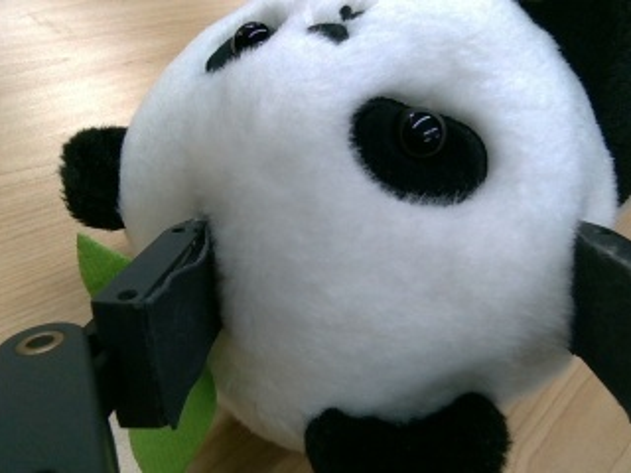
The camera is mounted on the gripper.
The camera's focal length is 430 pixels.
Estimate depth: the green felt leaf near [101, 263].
12.8 cm
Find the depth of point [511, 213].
7.4 cm
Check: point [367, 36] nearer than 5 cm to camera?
nope
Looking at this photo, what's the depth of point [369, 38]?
8.8 cm
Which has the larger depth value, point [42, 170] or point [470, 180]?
point [42, 170]
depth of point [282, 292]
8.0 cm
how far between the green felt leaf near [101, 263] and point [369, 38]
9.7 cm
